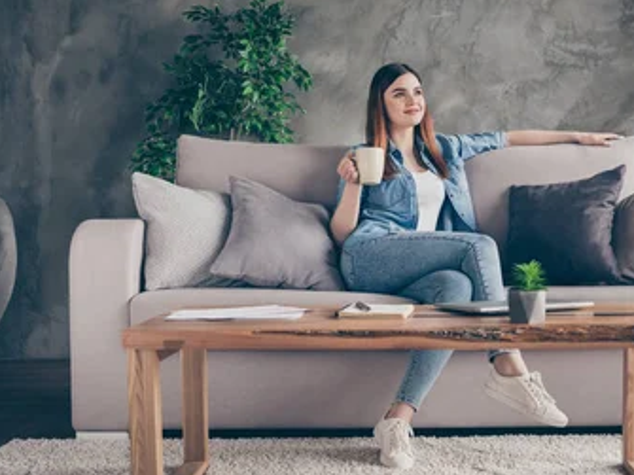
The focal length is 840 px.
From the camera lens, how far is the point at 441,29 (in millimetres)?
4168

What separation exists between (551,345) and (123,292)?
4.33 ft

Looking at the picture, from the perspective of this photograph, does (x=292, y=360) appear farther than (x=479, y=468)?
Yes

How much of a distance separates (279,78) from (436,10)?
2.95 ft

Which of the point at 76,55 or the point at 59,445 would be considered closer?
the point at 59,445

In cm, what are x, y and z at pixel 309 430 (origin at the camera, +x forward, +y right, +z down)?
(243, -2, 56)

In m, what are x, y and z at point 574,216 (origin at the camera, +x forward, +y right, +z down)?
(2.55, 0.79, -0.06)

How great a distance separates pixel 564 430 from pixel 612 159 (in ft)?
3.28

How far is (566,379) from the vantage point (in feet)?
7.49

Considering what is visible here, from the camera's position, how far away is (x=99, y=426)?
7.82ft

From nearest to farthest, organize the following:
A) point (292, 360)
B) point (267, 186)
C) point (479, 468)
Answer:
point (479, 468) < point (292, 360) < point (267, 186)

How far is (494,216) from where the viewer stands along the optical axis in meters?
2.81

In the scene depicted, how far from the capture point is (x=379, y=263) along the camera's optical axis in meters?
2.36

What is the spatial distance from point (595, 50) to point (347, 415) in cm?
261

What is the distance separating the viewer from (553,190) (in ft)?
8.77

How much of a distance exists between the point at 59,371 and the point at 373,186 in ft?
6.24

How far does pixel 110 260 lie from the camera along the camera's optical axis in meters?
2.41

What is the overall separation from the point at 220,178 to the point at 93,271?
0.68 meters

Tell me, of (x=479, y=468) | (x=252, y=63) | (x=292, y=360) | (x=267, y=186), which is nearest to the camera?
(x=479, y=468)

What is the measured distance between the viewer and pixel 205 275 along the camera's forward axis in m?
2.59

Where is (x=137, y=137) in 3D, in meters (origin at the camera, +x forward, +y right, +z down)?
(4.25, -0.88, -0.49)

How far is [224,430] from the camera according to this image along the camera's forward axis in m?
2.42

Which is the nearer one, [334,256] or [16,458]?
[16,458]
